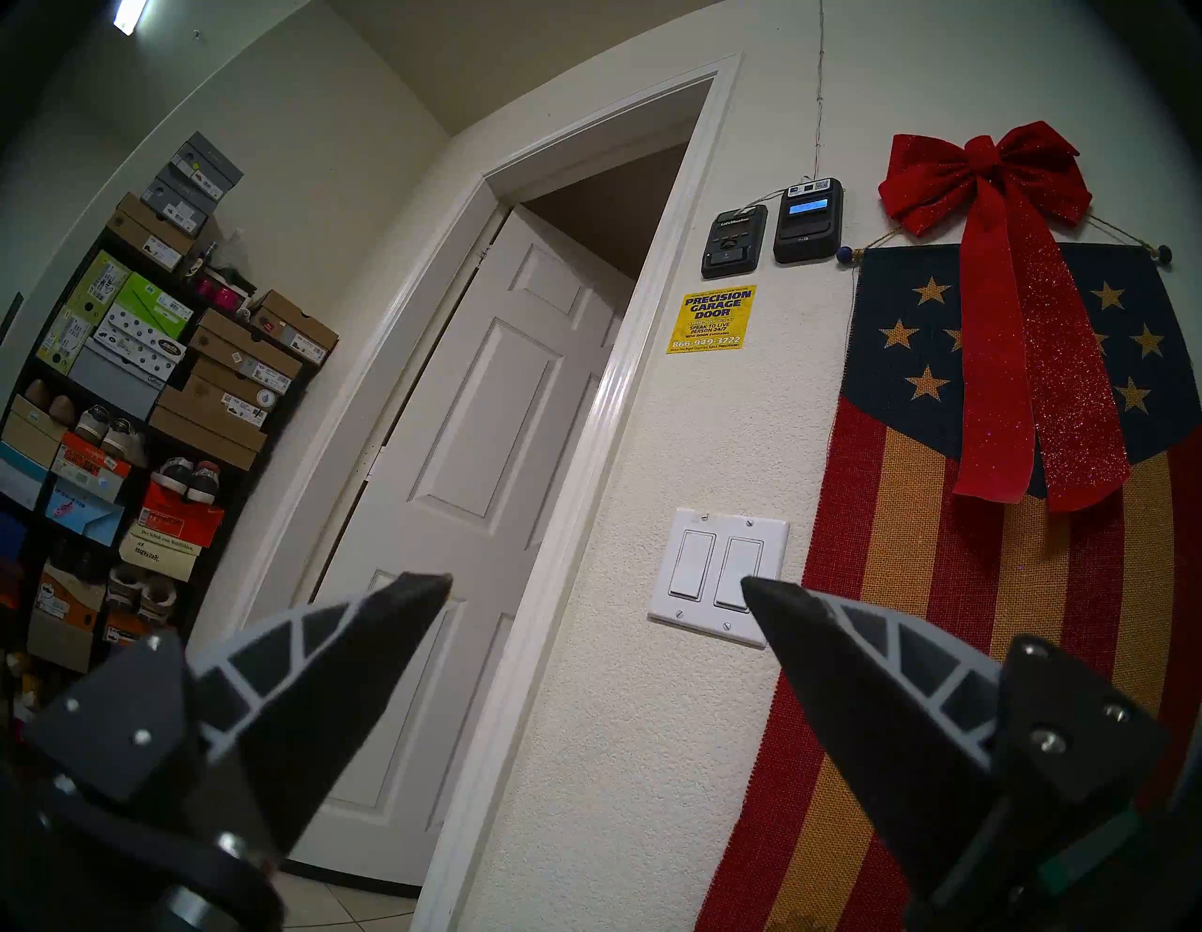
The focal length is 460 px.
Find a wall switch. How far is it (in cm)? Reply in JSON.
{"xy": [711, 551], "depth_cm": 42.8}
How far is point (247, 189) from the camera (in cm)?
128.9
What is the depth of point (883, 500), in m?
0.36
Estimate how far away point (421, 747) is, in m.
1.07
